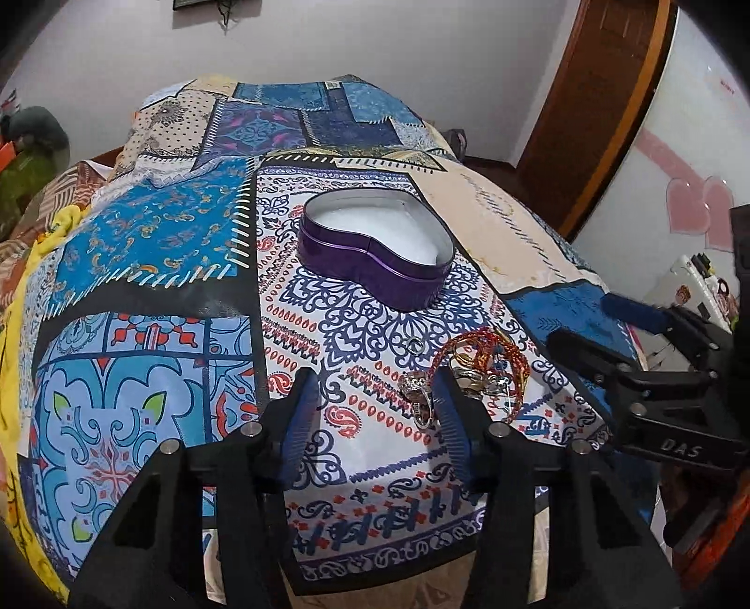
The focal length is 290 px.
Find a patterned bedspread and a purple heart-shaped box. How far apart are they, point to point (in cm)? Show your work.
Patterned bedspread: pixel (176, 311), depth ≈ 14.5 cm
Purple heart-shaped box: pixel (381, 261), depth ≈ 16.4 cm
Difference across the image ≈ 12.9 cm
Depth difference = 16.4 − 14.5 = 1.9 cm
Straight-line distance = √(difference across the image² + depth difference²) = √(12.9² + 1.9²) = 13.0 cm
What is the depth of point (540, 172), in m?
1.70
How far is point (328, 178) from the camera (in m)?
0.27
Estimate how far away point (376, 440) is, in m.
0.12
